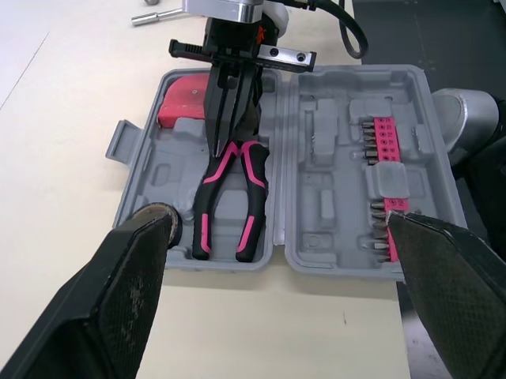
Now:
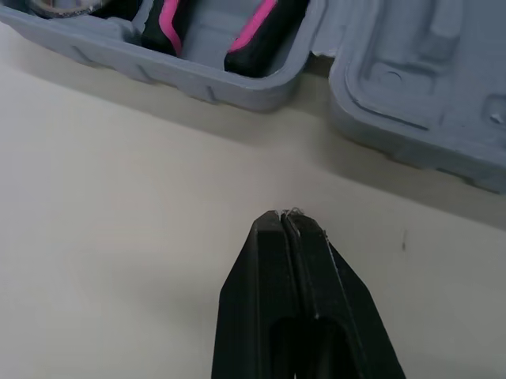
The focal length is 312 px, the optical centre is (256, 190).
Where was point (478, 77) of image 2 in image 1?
[350, 232]
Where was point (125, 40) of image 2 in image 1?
[186, 258]
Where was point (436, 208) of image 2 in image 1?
[354, 297]
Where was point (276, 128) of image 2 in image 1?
[268, 279]
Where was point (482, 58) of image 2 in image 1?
[348, 222]
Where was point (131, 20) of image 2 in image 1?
[182, 244]
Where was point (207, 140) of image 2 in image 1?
[236, 295]
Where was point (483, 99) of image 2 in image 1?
[355, 241]
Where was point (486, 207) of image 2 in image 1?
[376, 289]
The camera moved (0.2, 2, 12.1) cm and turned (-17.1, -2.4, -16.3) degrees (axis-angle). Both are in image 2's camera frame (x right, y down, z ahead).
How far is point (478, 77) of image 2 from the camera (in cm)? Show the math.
Same point in image 1: (350, 232)
Lens distortion: small
With the camera's turn undone = (350, 232) rotated by (17.1, 2.4, 16.3) degrees = (361, 166)
Shift in x = 361 − 478 = -117 px
Pixels from centre = 361 − 256 = 105 px
Depth = (focal length × move right − pixels from centre × move ahead) ÷ shift = (312 × 0.2 − 105 × 12.1) ÷ (-117) = (62.4 − 1270.5) ÷ (-117) = -1208.1 ÷ (-117) = 10.3 cm
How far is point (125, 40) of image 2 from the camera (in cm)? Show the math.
Same point in image 1: (186, 258)
Lens distortion: small
With the camera's turn undone = (186, 258) rotated by (17.1, 2.4, 16.3) degrees = (197, 145)
Shift in y = 145 − 40 = 105 px
Pixels from centre = 145 − 190 = -45 px
Depth = (focal length × move down − pixels from centre × move ahead) ÷ shift = (312 × 2 − (-45) × 12.1) ÷ 105 = (624 − (-544.5)) ÷ 105 = 1168.5 ÷ 105 = 11.1 cm
